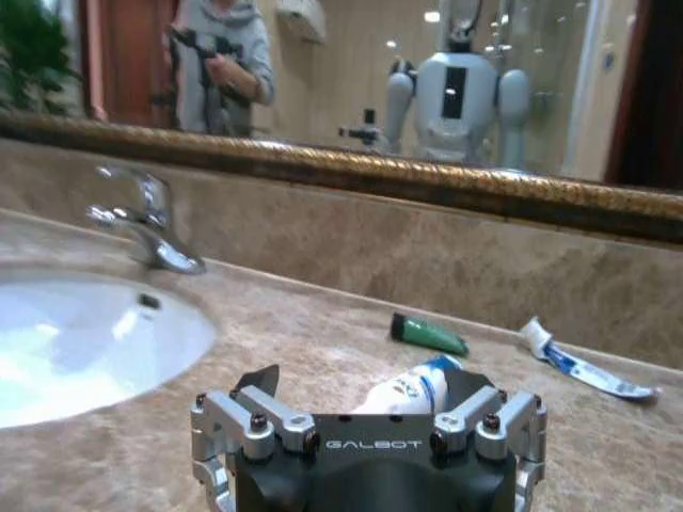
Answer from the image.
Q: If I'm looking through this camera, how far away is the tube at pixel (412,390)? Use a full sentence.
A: The tube at pixel (412,390) is at a depth of 11.4 in.
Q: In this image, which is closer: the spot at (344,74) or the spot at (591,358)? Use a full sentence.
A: The nearer to the camera, of the spot at (344,74) and the spot at (591,358), is the spot at (591,358).
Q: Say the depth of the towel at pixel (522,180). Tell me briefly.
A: I don't see any towel in this image.
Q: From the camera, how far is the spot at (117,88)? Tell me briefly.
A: The spot at (117,88) sits 84.1 in from the camera.
